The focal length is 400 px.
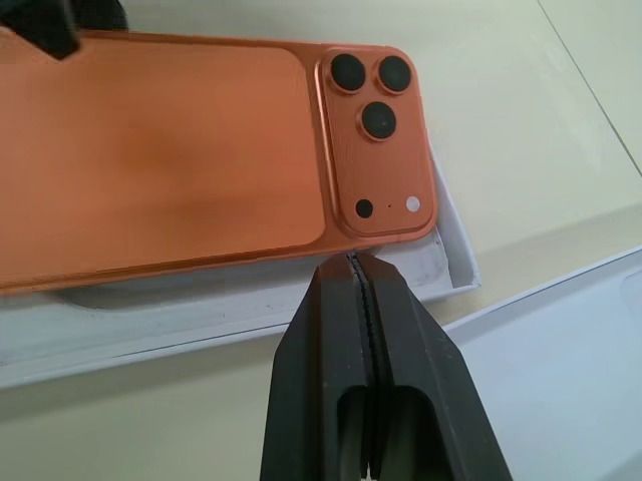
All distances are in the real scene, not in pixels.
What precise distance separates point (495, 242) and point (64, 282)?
185 millimetres

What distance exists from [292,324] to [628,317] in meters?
0.213

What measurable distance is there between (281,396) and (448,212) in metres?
0.142

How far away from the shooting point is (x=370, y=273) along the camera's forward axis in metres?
0.080

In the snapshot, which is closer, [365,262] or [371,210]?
[365,262]

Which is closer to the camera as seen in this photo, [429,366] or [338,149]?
[429,366]

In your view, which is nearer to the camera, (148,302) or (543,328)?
(148,302)

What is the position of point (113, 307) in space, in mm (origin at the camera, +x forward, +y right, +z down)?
(132, -68, 22)

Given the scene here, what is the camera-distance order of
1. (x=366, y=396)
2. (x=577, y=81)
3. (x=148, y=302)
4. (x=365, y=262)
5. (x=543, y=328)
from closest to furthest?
(x=366, y=396) < (x=365, y=262) < (x=148, y=302) < (x=543, y=328) < (x=577, y=81)

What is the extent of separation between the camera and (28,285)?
0.111 meters

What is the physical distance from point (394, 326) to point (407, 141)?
0.120 meters

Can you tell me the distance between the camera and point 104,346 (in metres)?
0.128

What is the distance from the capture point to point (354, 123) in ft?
0.528

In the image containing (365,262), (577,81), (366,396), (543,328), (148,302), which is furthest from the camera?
(577,81)

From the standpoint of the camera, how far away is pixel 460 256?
177mm

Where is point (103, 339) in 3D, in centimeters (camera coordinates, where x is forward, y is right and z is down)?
(12.8, -6.9, 3.2)

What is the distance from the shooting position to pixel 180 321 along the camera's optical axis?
13.5cm

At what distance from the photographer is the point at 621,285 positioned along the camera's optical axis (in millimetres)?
210

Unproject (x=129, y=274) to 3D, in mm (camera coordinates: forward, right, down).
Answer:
(119, -56, 10)

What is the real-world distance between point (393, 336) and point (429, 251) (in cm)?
12.3

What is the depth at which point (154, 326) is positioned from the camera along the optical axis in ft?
0.436

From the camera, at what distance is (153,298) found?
0.135m

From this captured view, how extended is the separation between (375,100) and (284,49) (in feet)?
0.139
